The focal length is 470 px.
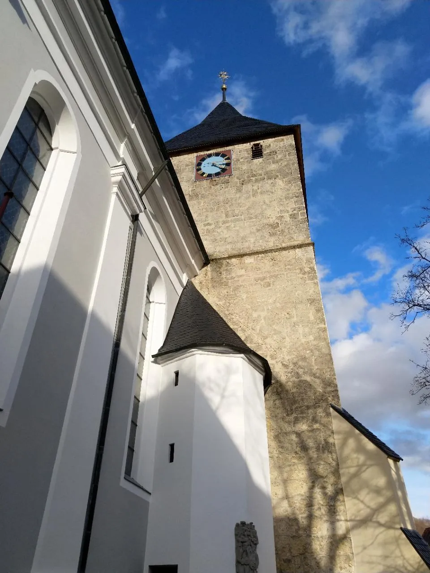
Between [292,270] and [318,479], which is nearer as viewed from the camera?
[318,479]

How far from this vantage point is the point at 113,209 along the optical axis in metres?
7.30

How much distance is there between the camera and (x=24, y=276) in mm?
5113

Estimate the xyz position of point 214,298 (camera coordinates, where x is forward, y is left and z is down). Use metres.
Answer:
(12.30, 0.02, 0.31)

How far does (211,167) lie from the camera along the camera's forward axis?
16047 millimetres

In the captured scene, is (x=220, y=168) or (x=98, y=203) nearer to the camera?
(x=98, y=203)

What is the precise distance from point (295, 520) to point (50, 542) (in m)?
5.34

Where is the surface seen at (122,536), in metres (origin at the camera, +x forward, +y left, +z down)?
(6.14, 1.21, 3.28)

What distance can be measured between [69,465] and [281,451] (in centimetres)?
532

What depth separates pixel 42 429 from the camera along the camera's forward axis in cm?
476

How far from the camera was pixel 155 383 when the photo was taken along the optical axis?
8.41 metres

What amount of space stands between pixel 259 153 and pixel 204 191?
2.41 m

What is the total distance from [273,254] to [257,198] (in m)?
2.52

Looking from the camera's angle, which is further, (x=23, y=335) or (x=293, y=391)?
(x=293, y=391)

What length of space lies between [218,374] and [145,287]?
2.04m

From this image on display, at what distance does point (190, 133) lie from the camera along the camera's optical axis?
1975cm

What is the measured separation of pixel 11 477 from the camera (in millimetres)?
4207

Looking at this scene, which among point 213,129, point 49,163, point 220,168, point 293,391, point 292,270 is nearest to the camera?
point 49,163

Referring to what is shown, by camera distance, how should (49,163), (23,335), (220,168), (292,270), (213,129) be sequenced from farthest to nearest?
(213,129) > (220,168) > (292,270) > (49,163) > (23,335)

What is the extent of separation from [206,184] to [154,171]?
6419mm

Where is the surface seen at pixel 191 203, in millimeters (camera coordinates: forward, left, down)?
(14961, 752, -2643)

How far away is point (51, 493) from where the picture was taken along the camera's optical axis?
472cm

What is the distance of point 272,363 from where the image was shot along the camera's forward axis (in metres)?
10.6
